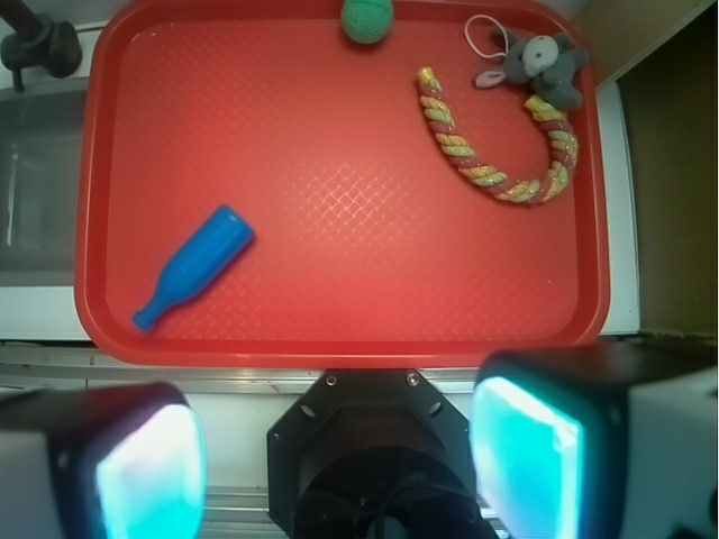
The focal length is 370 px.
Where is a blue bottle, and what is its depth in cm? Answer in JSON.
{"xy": [196, 266], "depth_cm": 27.0}
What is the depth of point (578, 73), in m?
0.292
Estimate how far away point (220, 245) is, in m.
0.271
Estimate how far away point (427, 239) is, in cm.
29.9
